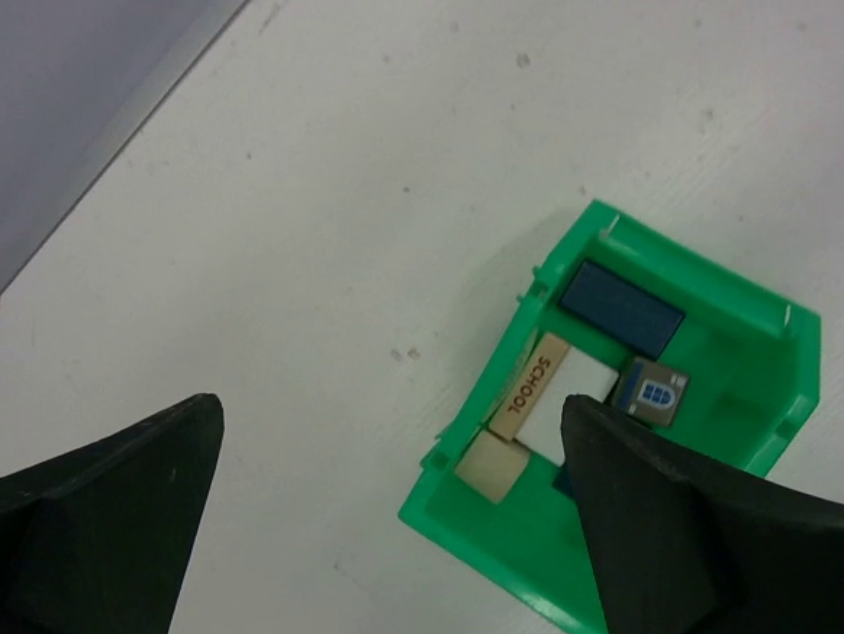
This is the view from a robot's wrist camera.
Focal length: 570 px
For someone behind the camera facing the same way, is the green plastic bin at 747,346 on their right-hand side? yes
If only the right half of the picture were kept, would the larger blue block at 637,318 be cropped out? no
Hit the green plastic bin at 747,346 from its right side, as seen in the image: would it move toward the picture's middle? yes
